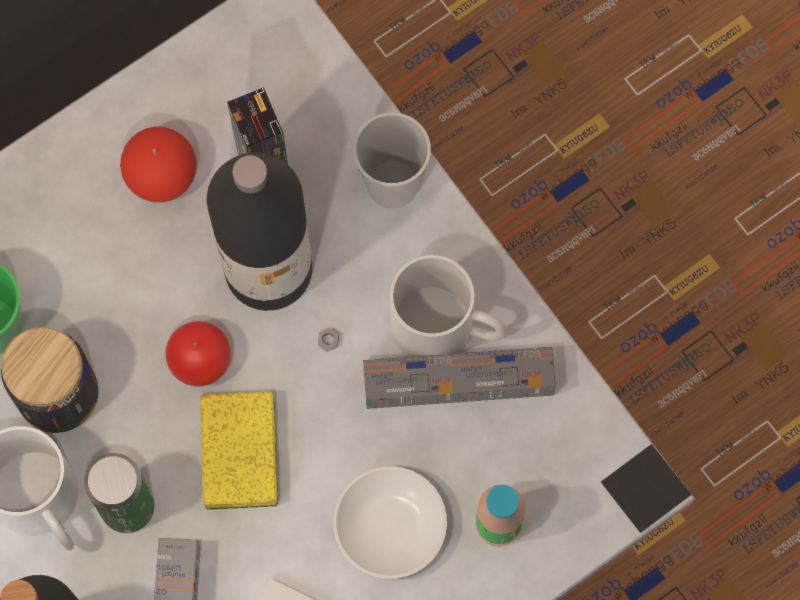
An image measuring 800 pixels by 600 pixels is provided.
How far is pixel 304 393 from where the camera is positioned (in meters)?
2.56

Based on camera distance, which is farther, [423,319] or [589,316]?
[589,316]

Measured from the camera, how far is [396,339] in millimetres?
2553

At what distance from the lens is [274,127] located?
7.945ft

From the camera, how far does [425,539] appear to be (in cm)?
251.5

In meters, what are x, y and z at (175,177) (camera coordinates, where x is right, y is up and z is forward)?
(-0.221, 0.120, 2.559)

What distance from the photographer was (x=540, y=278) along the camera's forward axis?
329.7 centimetres

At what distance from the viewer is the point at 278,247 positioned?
7.832 ft

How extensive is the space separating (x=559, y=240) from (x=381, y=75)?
1.043ft

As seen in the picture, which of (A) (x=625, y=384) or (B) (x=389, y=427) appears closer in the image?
(B) (x=389, y=427)

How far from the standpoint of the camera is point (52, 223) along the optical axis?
260.9cm

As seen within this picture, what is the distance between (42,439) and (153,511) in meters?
0.14

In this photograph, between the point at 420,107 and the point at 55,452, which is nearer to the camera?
the point at 55,452

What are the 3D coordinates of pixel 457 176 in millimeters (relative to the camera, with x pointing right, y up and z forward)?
(74, 158, 3333)

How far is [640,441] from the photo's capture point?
254.8 cm

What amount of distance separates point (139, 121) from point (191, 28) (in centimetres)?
11.2

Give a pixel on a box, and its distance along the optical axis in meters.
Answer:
[459,377], 2.527 meters

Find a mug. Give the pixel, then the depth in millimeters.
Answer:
(35, 484), 2535 millimeters

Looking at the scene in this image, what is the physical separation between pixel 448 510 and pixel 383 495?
0.07 metres
